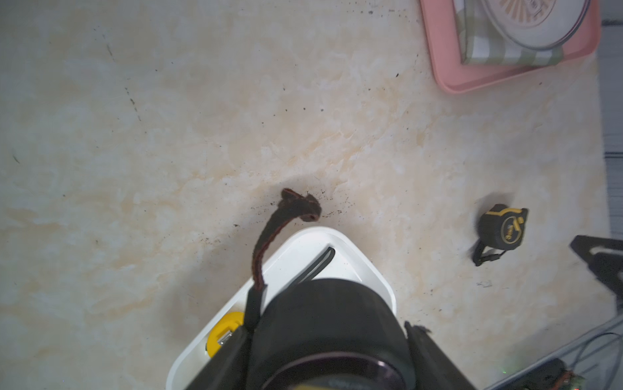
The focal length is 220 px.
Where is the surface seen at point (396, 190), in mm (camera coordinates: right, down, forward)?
(122, -5, 312)

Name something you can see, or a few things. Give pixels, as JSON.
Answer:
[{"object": "frayed dark fabric strap", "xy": [272, 235]}]

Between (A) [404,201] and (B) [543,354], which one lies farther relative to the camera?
(B) [543,354]

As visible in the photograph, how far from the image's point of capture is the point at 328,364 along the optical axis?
6.2cm

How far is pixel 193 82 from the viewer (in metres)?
0.267

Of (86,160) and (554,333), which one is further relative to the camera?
(554,333)

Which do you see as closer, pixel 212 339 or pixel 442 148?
pixel 212 339

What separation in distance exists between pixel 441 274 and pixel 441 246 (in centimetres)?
4.1

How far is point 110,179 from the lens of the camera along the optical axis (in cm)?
25.7

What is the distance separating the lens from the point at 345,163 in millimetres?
299

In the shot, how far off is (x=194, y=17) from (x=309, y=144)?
181 millimetres

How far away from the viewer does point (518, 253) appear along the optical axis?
352 millimetres

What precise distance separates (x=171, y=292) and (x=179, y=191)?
0.114 m

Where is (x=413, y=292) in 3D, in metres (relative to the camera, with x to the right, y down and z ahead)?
(0.155, 0.138, 0.324)

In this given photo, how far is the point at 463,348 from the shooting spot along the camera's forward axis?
34.3 centimetres

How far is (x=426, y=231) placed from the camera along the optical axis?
0.323 meters

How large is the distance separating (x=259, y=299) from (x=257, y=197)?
202 millimetres

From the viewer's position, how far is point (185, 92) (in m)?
0.266
